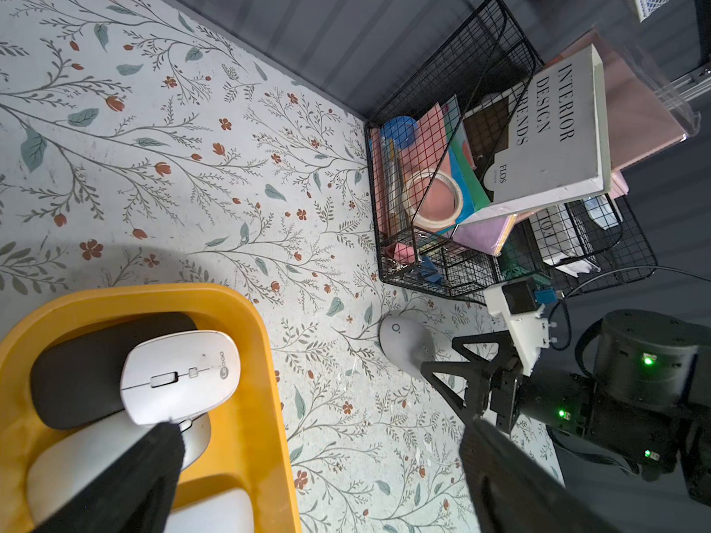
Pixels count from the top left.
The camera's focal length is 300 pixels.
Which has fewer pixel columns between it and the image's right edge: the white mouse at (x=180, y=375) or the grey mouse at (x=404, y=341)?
The grey mouse.
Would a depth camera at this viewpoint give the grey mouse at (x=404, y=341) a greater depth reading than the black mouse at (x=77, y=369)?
Yes.
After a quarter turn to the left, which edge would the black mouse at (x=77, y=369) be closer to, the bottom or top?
Bottom.
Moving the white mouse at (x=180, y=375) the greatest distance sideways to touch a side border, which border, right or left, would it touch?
Right.
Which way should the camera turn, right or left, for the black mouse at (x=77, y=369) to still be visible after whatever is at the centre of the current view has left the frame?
Left.
